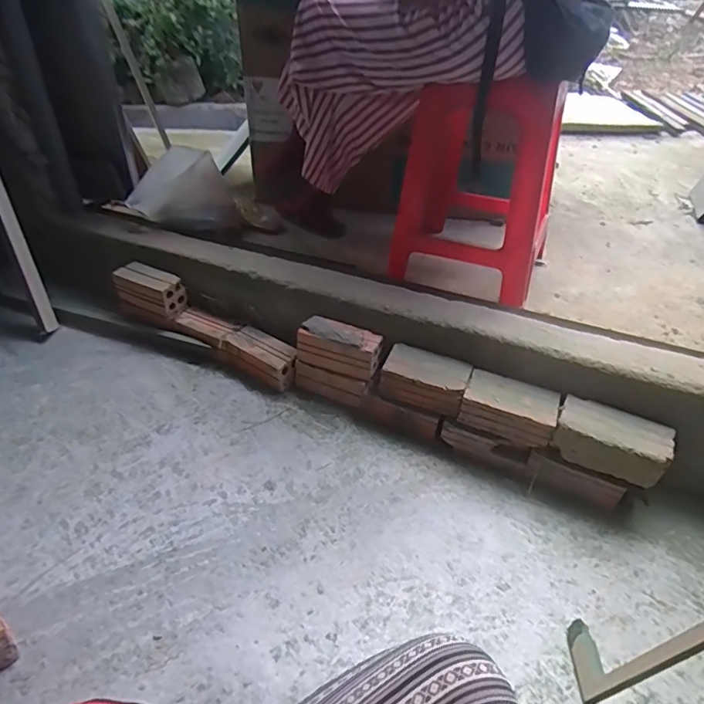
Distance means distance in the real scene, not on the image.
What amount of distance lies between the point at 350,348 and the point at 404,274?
12.10 inches

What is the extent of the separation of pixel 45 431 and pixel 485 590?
2.949 ft

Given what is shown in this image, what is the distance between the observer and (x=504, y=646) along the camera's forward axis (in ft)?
2.44

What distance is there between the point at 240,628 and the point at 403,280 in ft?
2.68

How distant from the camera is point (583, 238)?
1462mm

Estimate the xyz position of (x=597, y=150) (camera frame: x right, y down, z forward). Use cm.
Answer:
(105.3, -86.1, 215.0)

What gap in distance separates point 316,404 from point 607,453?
587 millimetres

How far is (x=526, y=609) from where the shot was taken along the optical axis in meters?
0.79

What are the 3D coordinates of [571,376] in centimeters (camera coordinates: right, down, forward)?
(41.4, 4.6, 94.7)

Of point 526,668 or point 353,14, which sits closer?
point 526,668

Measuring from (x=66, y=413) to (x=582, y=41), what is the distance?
1232 mm

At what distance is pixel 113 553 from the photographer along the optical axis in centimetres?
83.8

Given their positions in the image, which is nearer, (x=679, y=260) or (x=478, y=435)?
(x=478, y=435)

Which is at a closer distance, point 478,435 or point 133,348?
point 478,435

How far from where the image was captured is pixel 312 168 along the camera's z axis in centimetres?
129.5

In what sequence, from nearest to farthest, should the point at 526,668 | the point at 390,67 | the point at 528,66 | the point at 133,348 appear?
the point at 526,668
the point at 528,66
the point at 390,67
the point at 133,348

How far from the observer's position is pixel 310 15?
1.09 meters

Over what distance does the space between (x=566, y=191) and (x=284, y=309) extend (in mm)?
1186

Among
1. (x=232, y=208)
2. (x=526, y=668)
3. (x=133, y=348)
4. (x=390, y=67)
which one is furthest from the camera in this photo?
(x=232, y=208)

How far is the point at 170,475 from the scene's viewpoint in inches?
38.01

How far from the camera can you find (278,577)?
816mm

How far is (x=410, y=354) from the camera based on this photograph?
1.04 meters

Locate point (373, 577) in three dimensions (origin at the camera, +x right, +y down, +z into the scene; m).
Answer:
(0.035, 0.367, 0.818)
